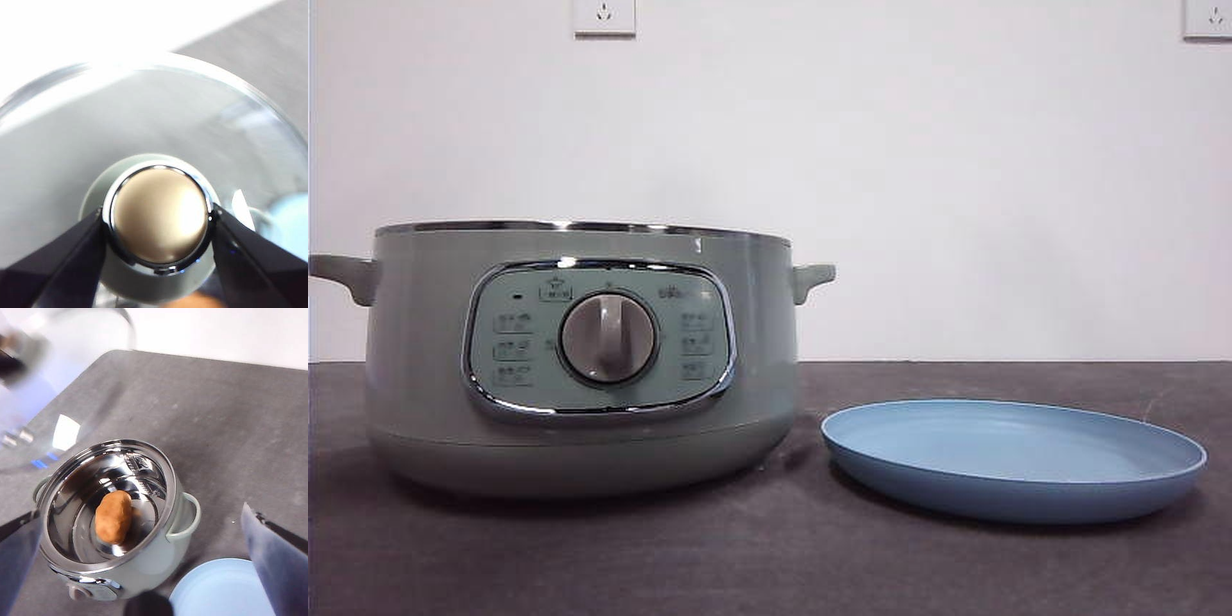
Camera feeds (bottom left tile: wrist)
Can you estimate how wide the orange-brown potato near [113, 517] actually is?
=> approx. 0.061 m
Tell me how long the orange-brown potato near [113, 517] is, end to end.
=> approx. 0.089 m
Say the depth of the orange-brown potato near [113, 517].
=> approx. 0.459 m
